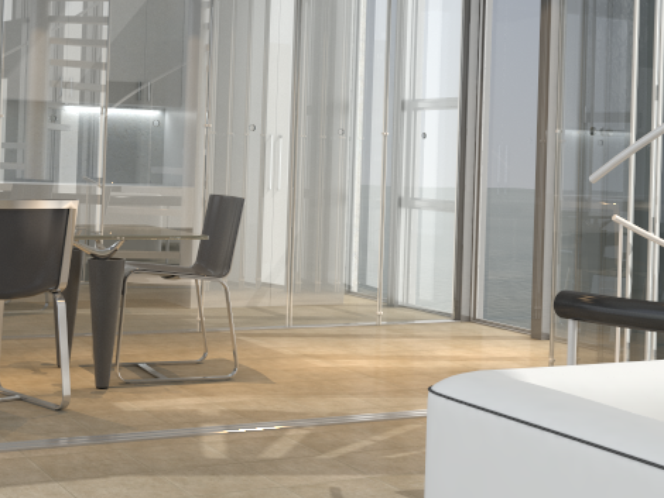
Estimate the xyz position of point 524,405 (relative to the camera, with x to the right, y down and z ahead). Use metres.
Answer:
(0.34, 0.28, 2.27)

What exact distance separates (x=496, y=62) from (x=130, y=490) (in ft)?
17.5

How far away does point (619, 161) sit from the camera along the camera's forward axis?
4.34 m

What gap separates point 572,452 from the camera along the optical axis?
2.11 metres

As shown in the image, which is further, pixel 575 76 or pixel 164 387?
pixel 575 76

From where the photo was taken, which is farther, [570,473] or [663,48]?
[663,48]

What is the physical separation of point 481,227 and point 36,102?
3.33 metres

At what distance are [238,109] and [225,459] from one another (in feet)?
12.3

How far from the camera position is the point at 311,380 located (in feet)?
21.3

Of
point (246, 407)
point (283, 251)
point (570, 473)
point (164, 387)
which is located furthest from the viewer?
point (283, 251)

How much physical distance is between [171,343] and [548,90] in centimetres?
292

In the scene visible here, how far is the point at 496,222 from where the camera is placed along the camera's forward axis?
29.0 feet

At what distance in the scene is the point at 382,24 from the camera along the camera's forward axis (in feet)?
28.0

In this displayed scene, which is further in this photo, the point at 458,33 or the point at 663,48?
the point at 458,33

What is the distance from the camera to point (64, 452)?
15.7ft

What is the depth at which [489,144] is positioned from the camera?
8.91 metres

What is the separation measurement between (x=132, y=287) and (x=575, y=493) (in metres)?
5.99

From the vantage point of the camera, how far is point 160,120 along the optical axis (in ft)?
25.7

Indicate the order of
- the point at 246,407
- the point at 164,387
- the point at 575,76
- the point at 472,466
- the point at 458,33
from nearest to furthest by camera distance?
the point at 472,466
the point at 246,407
the point at 164,387
the point at 575,76
the point at 458,33

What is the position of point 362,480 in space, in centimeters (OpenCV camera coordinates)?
(11, 81, 452)

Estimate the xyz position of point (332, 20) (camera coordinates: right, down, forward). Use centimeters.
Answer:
(0, -155, 839)

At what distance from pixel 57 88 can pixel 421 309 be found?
3025 millimetres

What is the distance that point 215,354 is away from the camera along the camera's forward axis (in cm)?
720
